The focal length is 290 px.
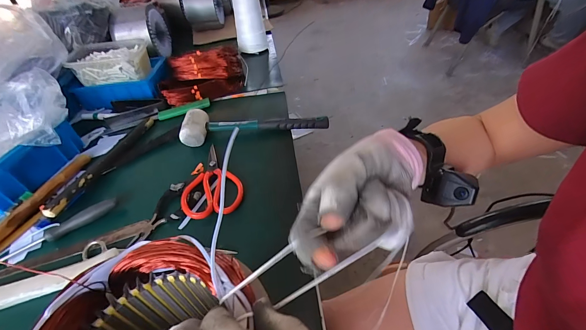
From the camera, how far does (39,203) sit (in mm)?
474

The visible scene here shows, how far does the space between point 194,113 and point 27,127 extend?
10.27 inches

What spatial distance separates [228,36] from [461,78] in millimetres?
1643

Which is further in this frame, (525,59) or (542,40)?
(525,59)

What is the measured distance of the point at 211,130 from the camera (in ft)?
1.839

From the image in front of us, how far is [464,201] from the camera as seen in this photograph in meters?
0.249

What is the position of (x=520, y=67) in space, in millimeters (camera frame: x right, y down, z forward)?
(1583, -679, 1987)

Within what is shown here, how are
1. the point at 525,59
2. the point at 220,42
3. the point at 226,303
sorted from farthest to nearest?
the point at 525,59
the point at 220,42
the point at 226,303

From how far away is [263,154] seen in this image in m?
0.555

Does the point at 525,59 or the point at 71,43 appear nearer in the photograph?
the point at 71,43

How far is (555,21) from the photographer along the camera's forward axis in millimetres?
1735

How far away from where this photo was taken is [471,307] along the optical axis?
42.3cm

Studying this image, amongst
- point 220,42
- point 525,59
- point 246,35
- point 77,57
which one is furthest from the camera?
point 525,59

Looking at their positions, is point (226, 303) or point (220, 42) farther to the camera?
point (220, 42)

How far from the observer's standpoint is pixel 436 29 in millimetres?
2142

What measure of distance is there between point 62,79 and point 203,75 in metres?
0.302

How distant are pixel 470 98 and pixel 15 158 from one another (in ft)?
6.623

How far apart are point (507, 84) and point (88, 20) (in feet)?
6.766

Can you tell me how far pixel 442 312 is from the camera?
450 millimetres

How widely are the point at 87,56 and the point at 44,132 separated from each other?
0.848 ft

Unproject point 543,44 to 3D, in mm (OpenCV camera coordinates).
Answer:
(1595, -765, 1822)

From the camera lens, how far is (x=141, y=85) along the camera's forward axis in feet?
2.123

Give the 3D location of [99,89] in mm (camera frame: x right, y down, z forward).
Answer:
(-441, -172, 651)
